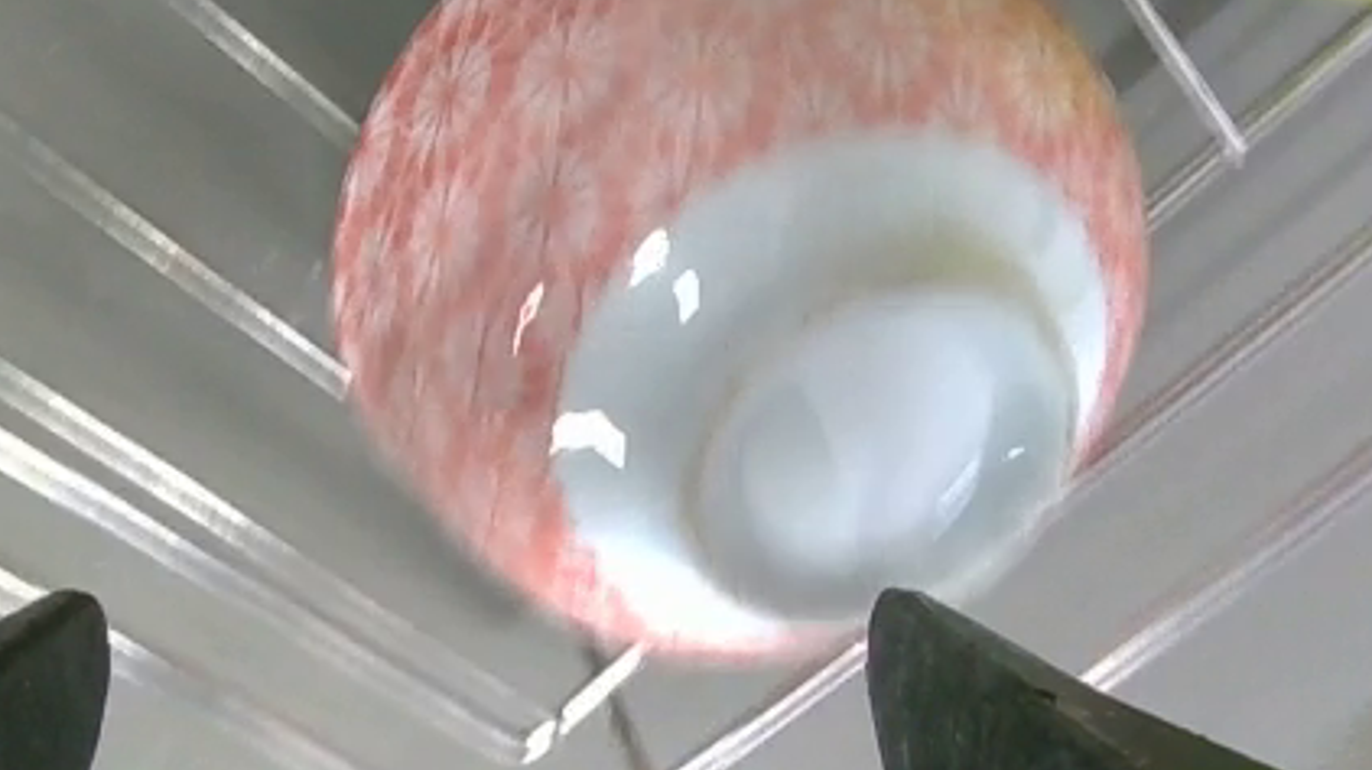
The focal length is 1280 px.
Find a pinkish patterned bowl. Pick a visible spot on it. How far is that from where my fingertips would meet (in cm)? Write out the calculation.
Where the fingertips would meet: pixel (484, 619), depth ≈ 14.9 cm
Pinkish patterned bowl: pixel (746, 216), depth ≈ 13.6 cm
Forward = object depth − fingertip depth = 13.6 − 14.9 = -1.3 cm
Right of the fingertips ≈ 2.8 cm
Down from the fingertips ≈ -4.5 cm
Straight-line distance = √(forward² + right² + down²) = √((-1.3)² + 2.8² + (-4.5)²) = 5.5 cm
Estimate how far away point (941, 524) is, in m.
0.151
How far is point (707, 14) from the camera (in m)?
0.140
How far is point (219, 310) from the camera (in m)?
0.212
